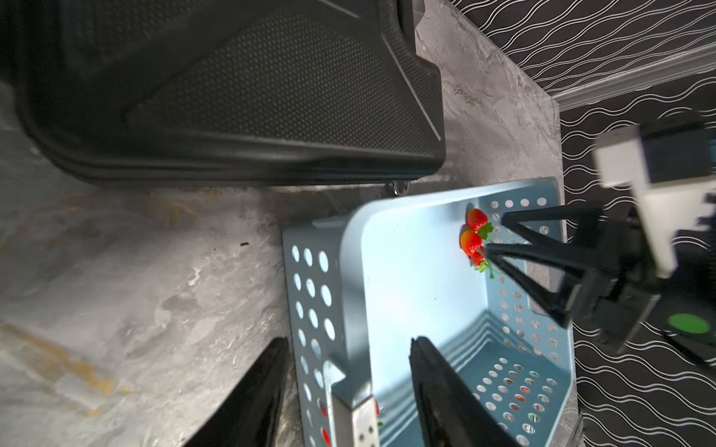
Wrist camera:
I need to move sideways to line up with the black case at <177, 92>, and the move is five centimetres left.
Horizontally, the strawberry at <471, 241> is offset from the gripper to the right.
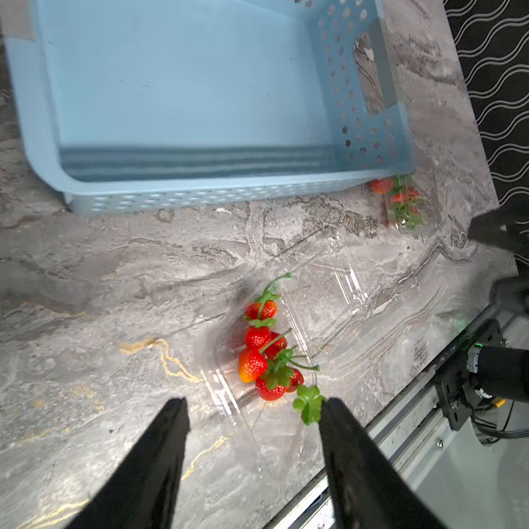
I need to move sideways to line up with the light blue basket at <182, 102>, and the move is six centimetres left.
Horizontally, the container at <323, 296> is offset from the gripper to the right.
